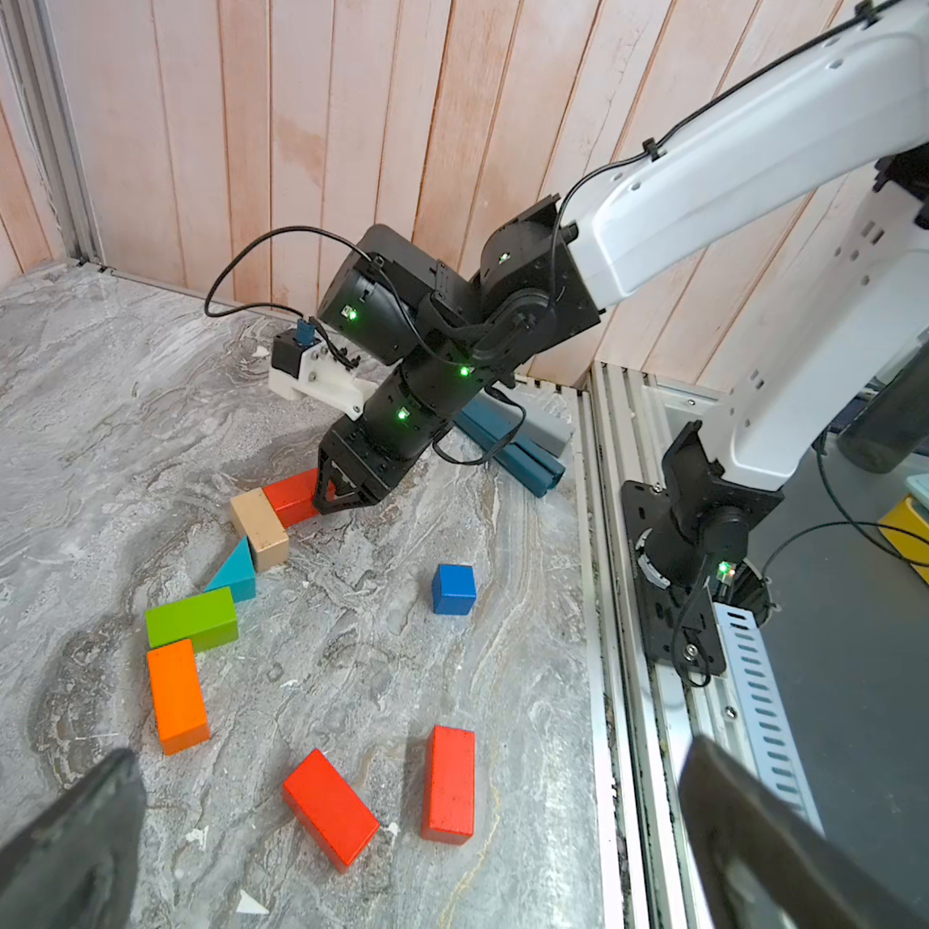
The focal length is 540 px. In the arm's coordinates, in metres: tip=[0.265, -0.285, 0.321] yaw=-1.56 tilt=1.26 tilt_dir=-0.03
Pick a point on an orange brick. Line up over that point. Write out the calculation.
Orange brick: at (174, 671)
Going straight down, the gripper lands: below the picture
Offset right in the picture: about -0.126 m
Offset up in the picture: about 0.131 m
Picture right, in the arm's axes = (cos(yaw), sin(yaw)) = (cos(-1.56), sin(-1.56)) = (0.011, -1.000)
Picture up, in the arm's axes = (-sin(yaw), cos(yaw)) = (1.000, 0.011)
Move = offset right * picture right + offset up * picture up = -0.126 * (0.011, -1.000) + 0.131 * (1.000, 0.011) = (0.130, 0.127) m
New position = tip + move = (0.265, -0.285) + (0.130, 0.127) = (0.395, -0.158) m
Length of the move = sqrt(0.130^2 + 0.127^2) = 0.182 m
Lined up before the move (within 0.02 m)? 0.182 >= 0.02, so no
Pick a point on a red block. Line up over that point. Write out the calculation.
Red block: at (325, 802)
Going straight down, the gripper lands: below the picture
Offset right in the picture: about -0.016 m
Offset up in the picture: about 0.062 m
Picture right, in the arm's axes = (cos(yaw), sin(yaw)) = (cos(-1.56), sin(-1.56)) = (0.011, -1.000)
Picture up, in the arm's axes = (-sin(yaw), cos(yaw)) = (1.000, 0.011)
Move = offset right * picture right + offset up * picture up = -0.016 * (0.011, -1.000) + 0.062 * (1.000, 0.011) = (0.062, 0.017) m
New position = tip + move = (0.265, -0.285) + (0.062, 0.017) = (0.327, -0.268) m
Length of the move = sqrt(0.062^2 + 0.017^2) = 0.064 m
Lined up before the move (within 0.02 m)? 0.064 >= 0.02, so no
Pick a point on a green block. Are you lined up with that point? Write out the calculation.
Green block: at (201, 617)
Going straight down, the gripper lands: below the picture
Offset right in the picture: about -0.117 m
Offset up in the picture: about 0.168 m
Picture right, in the arm's axes = (cos(yaw), sin(yaw)) = (cos(-1.56), sin(-1.56)) = (0.011, -1.000)
Picture up, in the arm's axes = (-sin(yaw), cos(yaw)) = (1.000, 0.011)
Move = offset right * picture right + offset up * picture up = -0.117 * (0.011, -1.000) + 0.168 * (1.000, 0.011) = (0.167, 0.119) m
New position = tip + move = (0.265, -0.285) + (0.167, 0.119) = (0.432, -0.166) m
Length of the move = sqrt(0.167^2 + 0.119^2) = 0.205 m
Lined up (within 0.02 m)? 0.205 >= 0.02, so no
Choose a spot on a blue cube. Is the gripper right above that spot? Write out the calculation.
Blue cube: at (454, 594)
Going straight down, the gripper lands: below the picture
Offset right in the picture: about 0.072 m
Offset up in the picture: about 0.207 m
Picture right, in the arm's axes = (cos(yaw), sin(yaw)) = (cos(-1.56), sin(-1.56)) = (0.011, -1.000)
Picture up, in the arm's axes = (-sin(yaw), cos(yaw)) = (1.000, 0.011)
Move = offset right * picture right + offset up * picture up = 0.072 * (0.011, -1.000) + 0.207 * (1.000, 0.011) = (0.208, -0.070) m
New position = tip + move = (0.265, -0.285) + (0.208, -0.070) = (0.473, -0.355) m
Length of the move = sqrt(0.208^2 + (-0.070)^2) = 0.219 m
Lined up (within 0.02 m)? 0.219 >= 0.02, so no
